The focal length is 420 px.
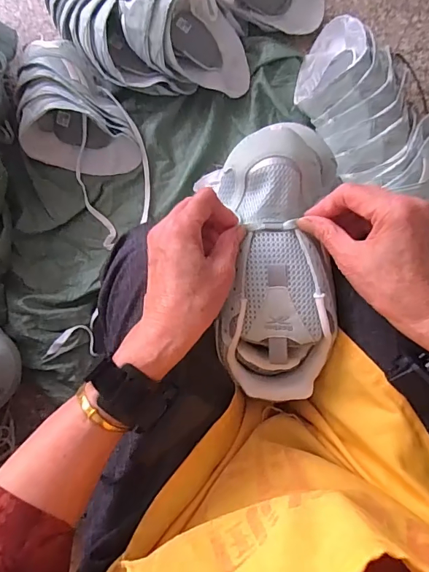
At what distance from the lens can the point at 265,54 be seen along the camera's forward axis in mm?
812

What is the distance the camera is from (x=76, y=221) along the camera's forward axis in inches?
33.63

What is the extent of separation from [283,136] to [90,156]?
59.5 centimetres

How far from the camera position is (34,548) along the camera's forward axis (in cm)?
26.6

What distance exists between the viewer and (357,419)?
1.220ft

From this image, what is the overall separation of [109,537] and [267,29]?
0.909 meters

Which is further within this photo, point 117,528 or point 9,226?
point 9,226

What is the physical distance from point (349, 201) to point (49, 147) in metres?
0.708

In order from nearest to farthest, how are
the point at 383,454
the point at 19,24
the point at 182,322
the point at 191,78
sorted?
1. the point at 182,322
2. the point at 383,454
3. the point at 191,78
4. the point at 19,24

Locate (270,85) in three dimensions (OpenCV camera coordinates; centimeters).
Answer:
(11.3, -40.5, 82.6)

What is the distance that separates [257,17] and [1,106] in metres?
0.559

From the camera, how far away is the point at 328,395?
0.395m

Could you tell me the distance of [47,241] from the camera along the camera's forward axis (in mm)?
859

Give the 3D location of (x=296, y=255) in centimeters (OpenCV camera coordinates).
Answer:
(7.2, -2.7, 36.8)

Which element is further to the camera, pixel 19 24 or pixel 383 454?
pixel 19 24

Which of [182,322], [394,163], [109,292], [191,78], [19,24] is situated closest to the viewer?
[182,322]

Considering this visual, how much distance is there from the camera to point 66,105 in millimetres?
746

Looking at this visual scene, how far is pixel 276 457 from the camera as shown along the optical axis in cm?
36.1

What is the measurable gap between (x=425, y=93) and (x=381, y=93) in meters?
0.224

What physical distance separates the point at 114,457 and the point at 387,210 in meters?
0.307

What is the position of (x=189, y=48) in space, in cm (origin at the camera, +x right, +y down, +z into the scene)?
(-4.9, -46.7, 79.4)

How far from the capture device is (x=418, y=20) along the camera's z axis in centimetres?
86.2

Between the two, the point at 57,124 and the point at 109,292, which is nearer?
the point at 109,292
